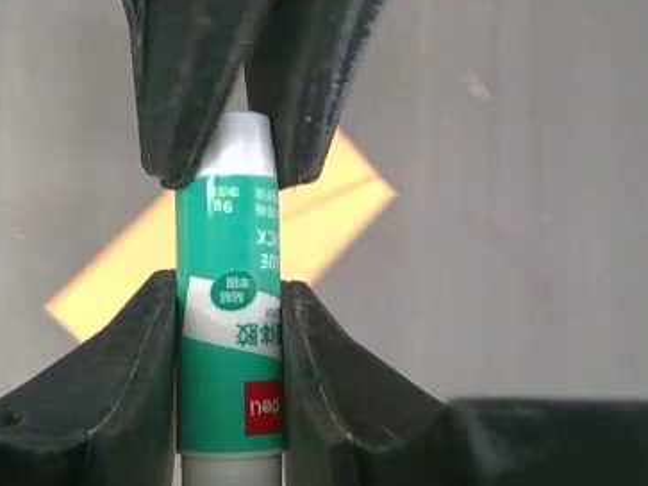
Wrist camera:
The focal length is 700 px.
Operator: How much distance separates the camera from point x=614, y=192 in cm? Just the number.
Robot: 57.6
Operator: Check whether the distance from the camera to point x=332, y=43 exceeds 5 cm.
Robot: Yes
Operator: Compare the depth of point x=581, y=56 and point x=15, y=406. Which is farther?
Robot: point x=581, y=56
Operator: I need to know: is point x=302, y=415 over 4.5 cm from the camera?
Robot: Yes
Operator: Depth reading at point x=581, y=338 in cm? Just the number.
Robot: 56.5
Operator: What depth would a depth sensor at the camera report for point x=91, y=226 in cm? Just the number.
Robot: 42.1
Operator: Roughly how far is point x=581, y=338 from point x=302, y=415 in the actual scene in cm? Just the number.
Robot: 51.5
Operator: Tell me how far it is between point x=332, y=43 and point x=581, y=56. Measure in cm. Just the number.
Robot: 50.8
